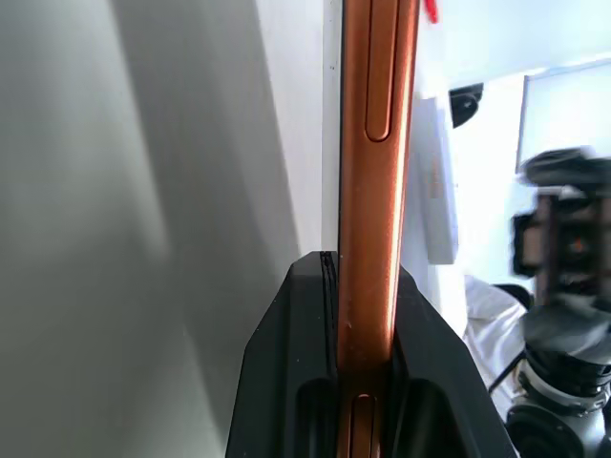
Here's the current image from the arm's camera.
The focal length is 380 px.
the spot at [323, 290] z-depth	7.4 cm.
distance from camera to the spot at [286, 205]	15.4 cm.
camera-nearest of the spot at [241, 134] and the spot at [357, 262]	The spot at [357, 262].
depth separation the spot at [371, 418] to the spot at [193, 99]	4.8 cm.
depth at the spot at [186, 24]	11.2 cm.
